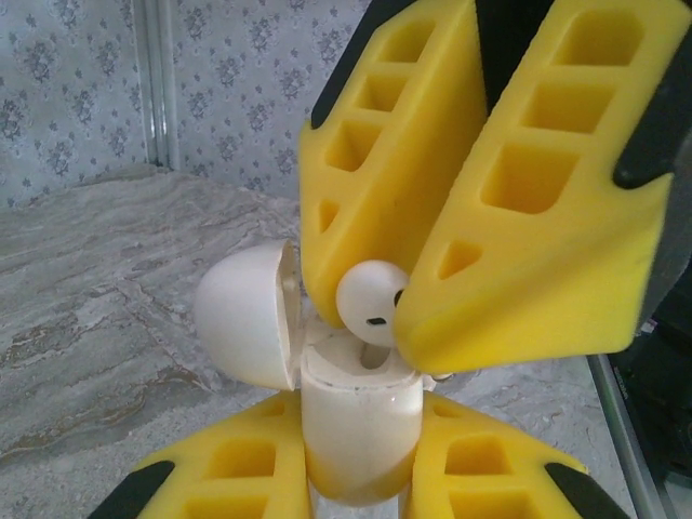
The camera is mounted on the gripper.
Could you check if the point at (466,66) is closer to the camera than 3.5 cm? no
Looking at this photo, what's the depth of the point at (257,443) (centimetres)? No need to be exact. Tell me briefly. It's 7 cm away.
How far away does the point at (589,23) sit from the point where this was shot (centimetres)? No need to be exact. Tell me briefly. Close to 6 cm.
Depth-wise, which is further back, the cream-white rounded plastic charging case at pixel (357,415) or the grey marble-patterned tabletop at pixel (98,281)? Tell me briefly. The grey marble-patterned tabletop lies farther out.
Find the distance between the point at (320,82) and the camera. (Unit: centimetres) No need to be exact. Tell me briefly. 67 cm from the camera.
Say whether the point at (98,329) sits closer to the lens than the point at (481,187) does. no
